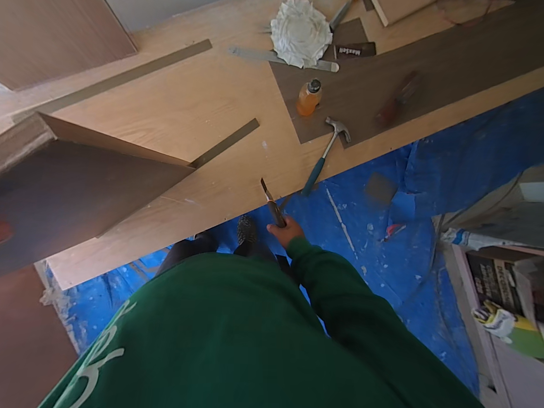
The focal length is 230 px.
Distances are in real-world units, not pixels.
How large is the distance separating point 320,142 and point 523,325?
1264 mm

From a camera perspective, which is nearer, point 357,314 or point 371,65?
point 357,314

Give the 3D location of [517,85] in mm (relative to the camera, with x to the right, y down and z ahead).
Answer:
(787, -380, 746)

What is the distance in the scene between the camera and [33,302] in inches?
43.73

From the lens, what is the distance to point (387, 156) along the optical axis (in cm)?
133.9

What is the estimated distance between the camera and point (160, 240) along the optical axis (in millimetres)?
708

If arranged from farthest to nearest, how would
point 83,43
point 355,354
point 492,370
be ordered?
point 492,370
point 83,43
point 355,354

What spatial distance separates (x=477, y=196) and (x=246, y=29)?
63.85 inches

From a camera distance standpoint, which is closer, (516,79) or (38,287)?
(516,79)

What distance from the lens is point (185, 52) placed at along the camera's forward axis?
2.213ft

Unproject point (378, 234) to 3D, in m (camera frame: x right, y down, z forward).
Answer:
(0.633, 0.181, 1.378)

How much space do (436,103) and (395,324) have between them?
767mm

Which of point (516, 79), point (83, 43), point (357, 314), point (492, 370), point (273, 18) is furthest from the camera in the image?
point (492, 370)

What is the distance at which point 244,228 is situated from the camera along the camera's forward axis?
1286mm

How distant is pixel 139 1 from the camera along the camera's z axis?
2.412ft

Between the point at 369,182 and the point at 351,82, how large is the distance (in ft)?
2.504

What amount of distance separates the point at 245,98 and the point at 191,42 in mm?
218

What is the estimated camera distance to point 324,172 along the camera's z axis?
0.734 m

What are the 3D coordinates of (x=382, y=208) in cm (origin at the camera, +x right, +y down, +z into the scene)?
(65.5, 2.9, 138.4)

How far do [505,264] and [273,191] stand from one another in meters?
1.207

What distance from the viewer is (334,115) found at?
2.387 ft

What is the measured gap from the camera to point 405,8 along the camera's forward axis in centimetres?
71.4
